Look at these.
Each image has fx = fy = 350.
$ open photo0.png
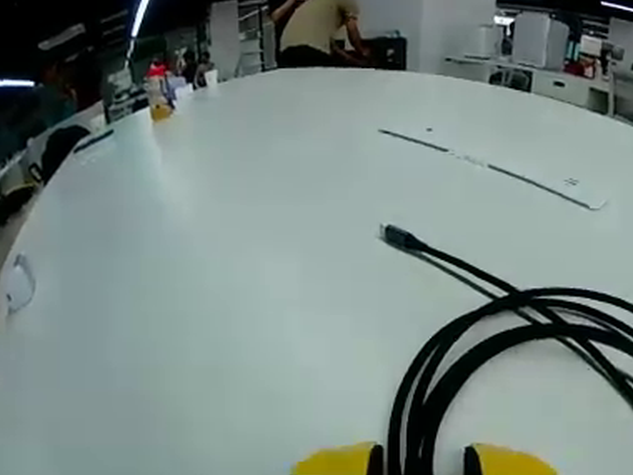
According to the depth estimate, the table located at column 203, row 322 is 19.7cm from the camera.
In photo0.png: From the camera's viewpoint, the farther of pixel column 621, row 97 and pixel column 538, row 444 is pixel column 621, row 97.
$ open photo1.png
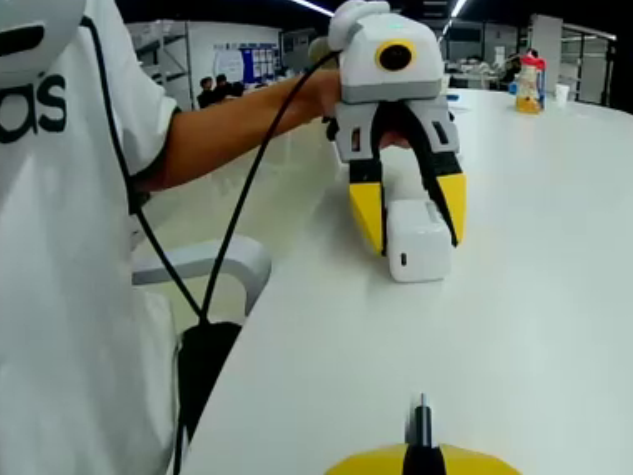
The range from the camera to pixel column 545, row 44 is 520.5cm.
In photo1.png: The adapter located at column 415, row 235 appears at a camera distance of 19.6cm.
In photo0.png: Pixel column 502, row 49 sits 213.7cm from the camera.
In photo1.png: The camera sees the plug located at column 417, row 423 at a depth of 11.7cm.
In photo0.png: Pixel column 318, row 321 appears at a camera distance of 18.3cm.
